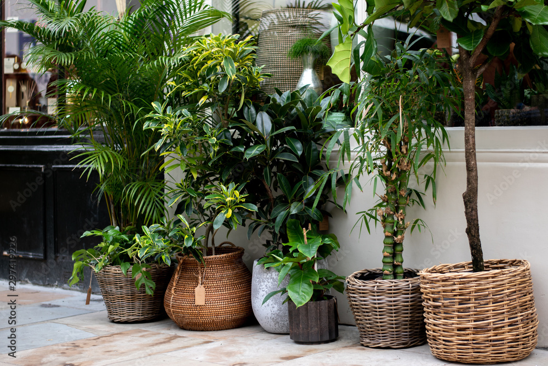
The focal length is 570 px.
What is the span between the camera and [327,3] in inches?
153

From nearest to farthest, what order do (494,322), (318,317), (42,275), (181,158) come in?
(494,322), (318,317), (181,158), (42,275)

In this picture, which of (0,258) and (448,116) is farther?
(0,258)

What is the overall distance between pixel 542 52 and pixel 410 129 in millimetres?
643

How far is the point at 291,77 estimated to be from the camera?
3.95 m

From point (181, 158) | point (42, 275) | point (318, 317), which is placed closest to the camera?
point (318, 317)

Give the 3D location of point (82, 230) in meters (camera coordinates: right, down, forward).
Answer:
(-1.57, 0.39, 4.69)

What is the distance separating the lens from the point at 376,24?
349 cm

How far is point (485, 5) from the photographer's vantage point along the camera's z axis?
92.4 inches

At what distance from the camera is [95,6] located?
4758 mm

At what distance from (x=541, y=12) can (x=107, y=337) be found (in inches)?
107

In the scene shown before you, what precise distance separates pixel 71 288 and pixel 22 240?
73cm

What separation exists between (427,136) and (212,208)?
1.60m

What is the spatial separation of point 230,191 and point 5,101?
3.38 meters

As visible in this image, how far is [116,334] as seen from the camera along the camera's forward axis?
335 cm

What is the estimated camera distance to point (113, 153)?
11.4 feet

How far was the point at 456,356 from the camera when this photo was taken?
8.24ft

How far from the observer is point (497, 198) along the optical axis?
2.90 metres

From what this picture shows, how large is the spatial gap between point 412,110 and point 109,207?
2.47 m

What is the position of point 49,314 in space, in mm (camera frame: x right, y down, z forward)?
(-1549, 904, 3941)

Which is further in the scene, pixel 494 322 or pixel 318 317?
pixel 318 317

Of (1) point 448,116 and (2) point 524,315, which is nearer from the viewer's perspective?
(2) point 524,315

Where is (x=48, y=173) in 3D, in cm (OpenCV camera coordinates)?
(-194, -8, 491)
